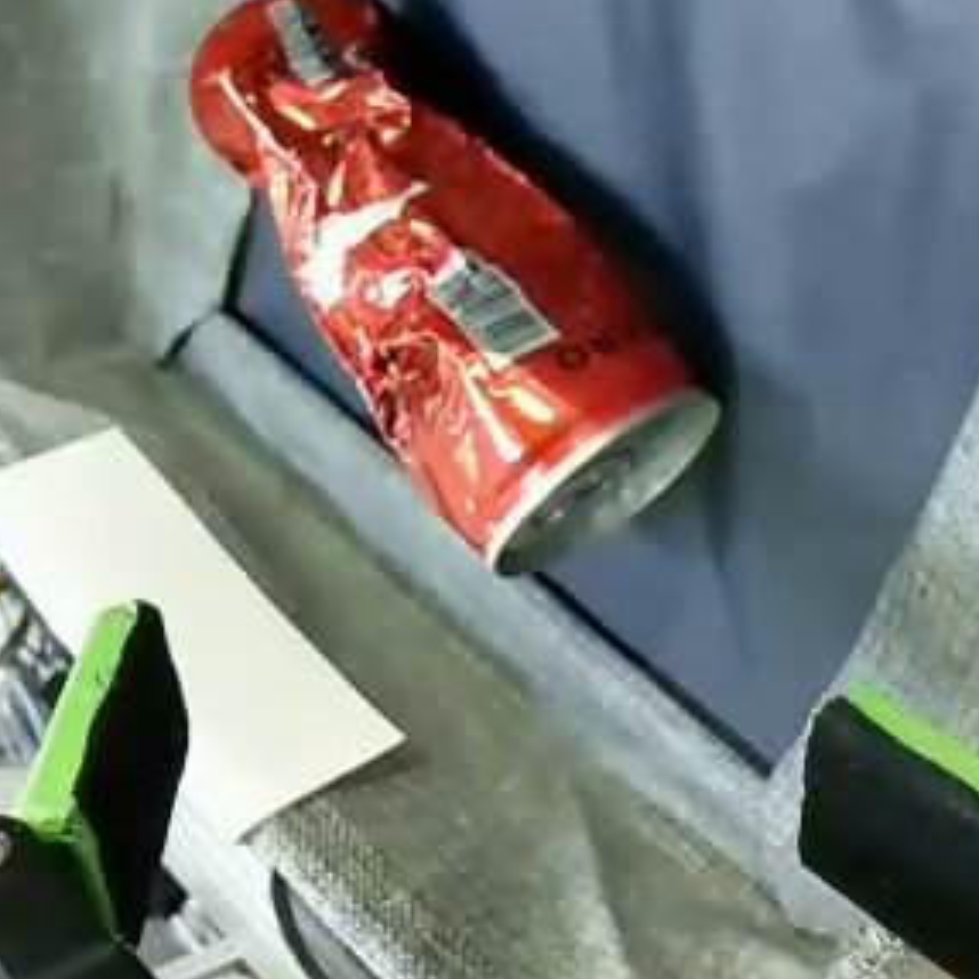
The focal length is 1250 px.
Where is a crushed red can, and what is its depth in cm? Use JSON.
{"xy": [491, 333], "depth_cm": 21.7}
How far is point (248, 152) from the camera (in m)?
0.25
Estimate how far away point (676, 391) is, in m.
0.22
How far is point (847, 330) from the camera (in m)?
0.20
